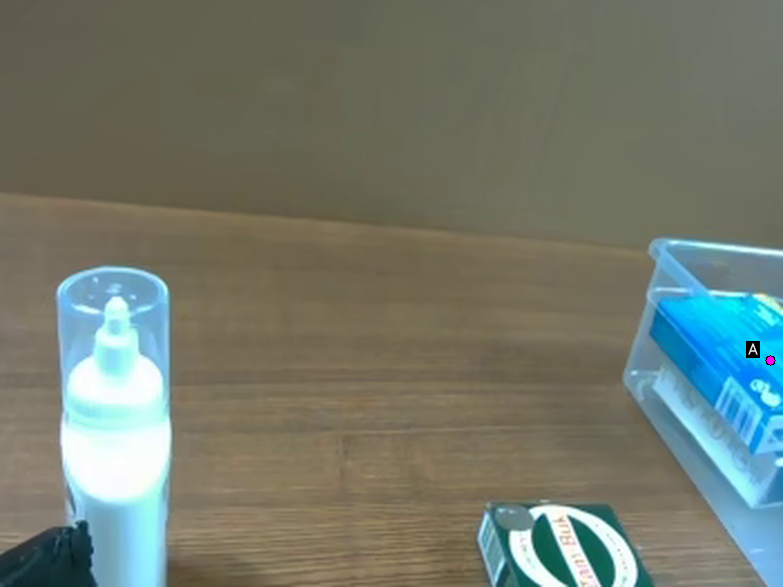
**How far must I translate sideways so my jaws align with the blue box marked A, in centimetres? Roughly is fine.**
17 to the right

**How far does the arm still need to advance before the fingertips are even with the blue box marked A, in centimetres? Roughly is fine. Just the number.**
26

